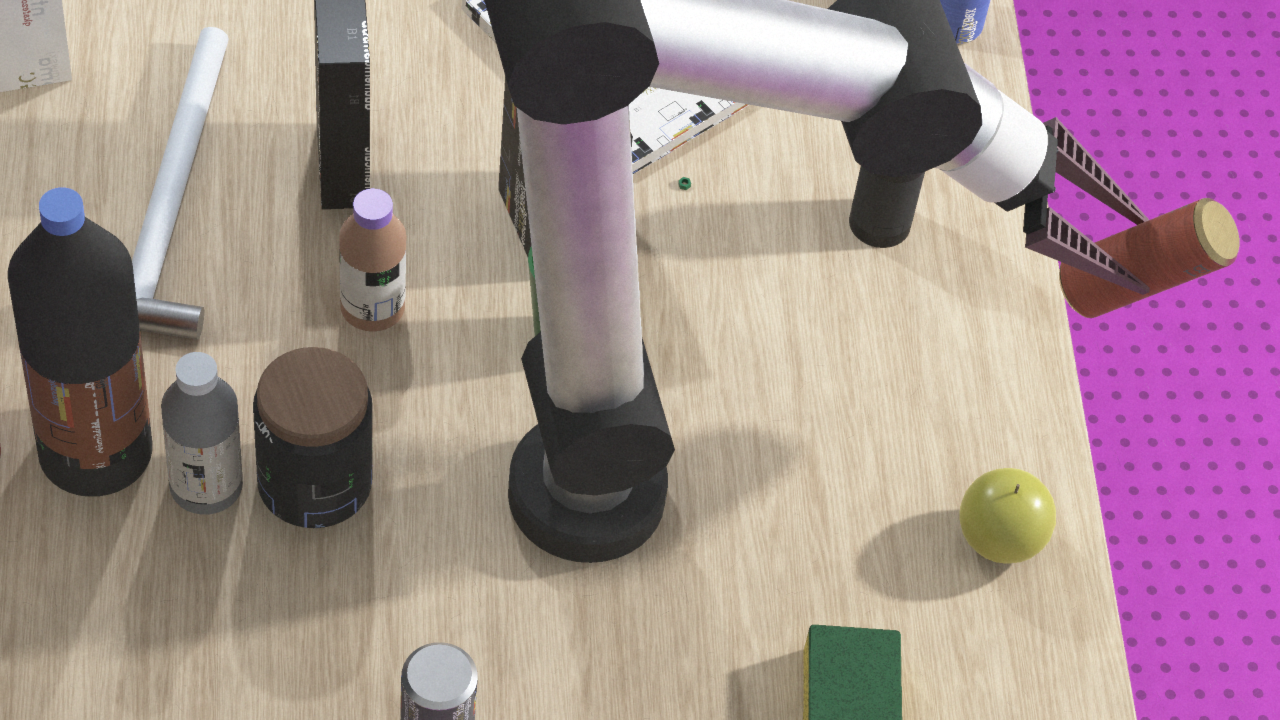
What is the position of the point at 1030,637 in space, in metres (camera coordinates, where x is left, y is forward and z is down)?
(-0.299, 2.229, 0.213)

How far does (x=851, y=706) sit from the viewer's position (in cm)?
214.1

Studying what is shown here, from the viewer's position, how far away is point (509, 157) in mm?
2368

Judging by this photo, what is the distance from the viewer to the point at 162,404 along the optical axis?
84.86 inches

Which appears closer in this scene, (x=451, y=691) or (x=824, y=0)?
(x=451, y=691)

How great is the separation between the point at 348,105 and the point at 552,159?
484 mm

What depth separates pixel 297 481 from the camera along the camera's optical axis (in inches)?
85.62

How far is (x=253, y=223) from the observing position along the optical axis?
94.29 inches

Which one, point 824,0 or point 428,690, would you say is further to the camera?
point 824,0

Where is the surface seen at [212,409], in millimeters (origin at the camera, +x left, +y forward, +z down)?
(314, 2137, 36)

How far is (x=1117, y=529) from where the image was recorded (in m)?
3.194

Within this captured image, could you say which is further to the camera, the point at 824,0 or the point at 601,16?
the point at 824,0

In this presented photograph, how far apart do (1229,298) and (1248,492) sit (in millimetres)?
266

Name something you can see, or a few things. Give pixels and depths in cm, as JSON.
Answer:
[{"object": "hammer", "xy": [173, 193], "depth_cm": 237.7}, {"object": "bottle", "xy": [372, 263], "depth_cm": 226.7}]

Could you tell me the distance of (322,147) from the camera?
2.340 meters

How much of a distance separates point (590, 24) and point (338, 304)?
0.689 m

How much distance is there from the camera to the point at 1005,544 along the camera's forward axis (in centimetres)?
221.9

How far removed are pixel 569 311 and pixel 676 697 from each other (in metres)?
0.345
